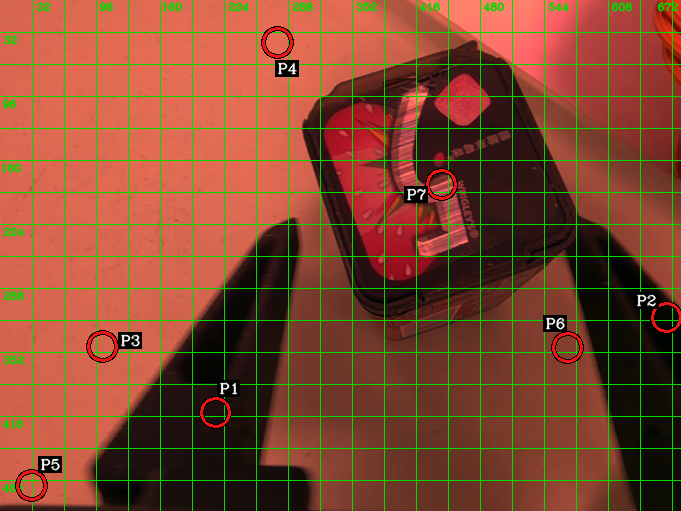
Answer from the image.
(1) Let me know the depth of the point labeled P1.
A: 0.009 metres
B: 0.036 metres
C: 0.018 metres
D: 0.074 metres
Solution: D: 0.074 metres
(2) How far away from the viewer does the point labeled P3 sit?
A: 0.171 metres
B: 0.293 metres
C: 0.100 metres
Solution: A: 0.171 metres
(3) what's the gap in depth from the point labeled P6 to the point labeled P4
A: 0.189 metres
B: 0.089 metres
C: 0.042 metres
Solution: C: 0.042 metres
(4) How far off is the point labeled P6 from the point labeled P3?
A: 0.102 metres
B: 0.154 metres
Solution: B: 0.154 metres
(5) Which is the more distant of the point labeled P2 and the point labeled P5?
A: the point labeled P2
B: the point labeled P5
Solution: B: the point labeled P5
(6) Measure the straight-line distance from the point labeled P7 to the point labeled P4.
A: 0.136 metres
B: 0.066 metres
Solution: A: 0.136 metres
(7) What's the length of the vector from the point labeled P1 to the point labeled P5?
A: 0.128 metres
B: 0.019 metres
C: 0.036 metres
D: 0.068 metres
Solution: A: 0.128 metres
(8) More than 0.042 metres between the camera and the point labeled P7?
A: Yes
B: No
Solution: A: Yes
